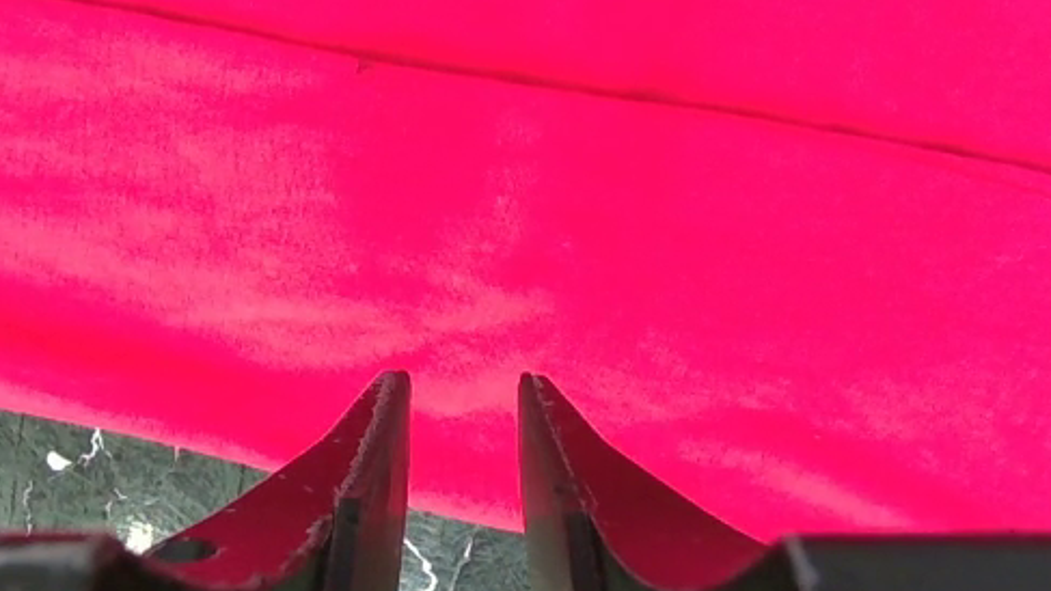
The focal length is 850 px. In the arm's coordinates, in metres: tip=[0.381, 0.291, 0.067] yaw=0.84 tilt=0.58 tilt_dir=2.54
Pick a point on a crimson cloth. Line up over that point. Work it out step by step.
Crimson cloth: at (214, 89)
Where the gripper would land: (482, 300)
Offset right in the image ≈ -0.058 m
Offset up in the image ≈ 0.050 m
Image right, in the arm's axes = (cos(yaw), sin(yaw)) = (cos(0.84), sin(0.84)) = (0.667, 0.745)
Image up, in the arm's axes = (-sin(yaw), cos(yaw)) = (-0.745, 0.667)
Move = offset right × image right + offset up × image up = -0.058 × (0.667, 0.745) + 0.050 × (-0.745, 0.667) = (-0.076, -0.010) m
New position = tip + move = (0.381, 0.291) + (-0.076, -0.010) = (0.305, 0.281) m
Length of the move = √((-0.076)² + (-0.010)²) = 0.077 m
Already lined up (within 0.02 m)? 0.077 ≥ 0.02, so no
